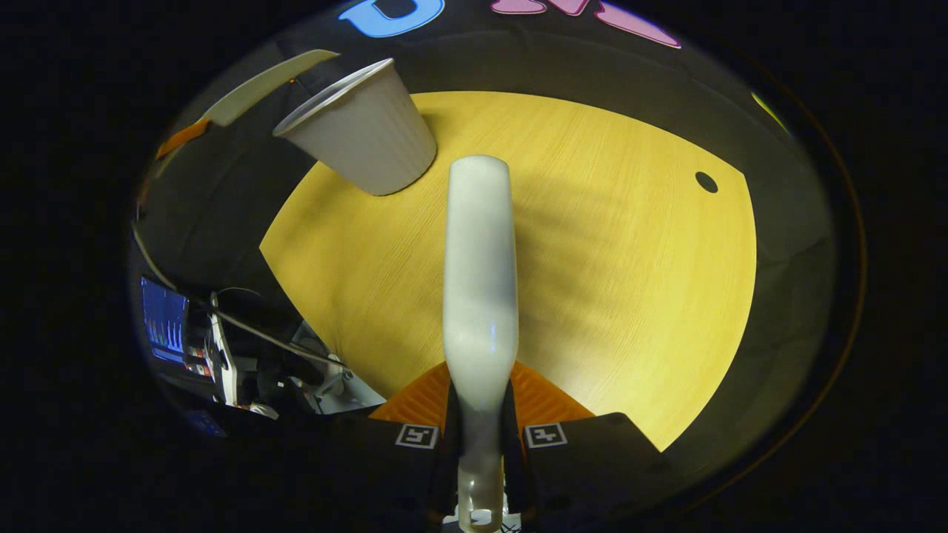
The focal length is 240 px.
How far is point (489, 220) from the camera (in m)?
0.099
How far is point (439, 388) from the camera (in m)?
0.104
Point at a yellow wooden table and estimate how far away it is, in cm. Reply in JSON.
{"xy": [629, 259], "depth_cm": 22.6}
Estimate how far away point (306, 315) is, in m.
0.317
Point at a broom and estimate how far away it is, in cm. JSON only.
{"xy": [480, 259], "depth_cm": 9.6}
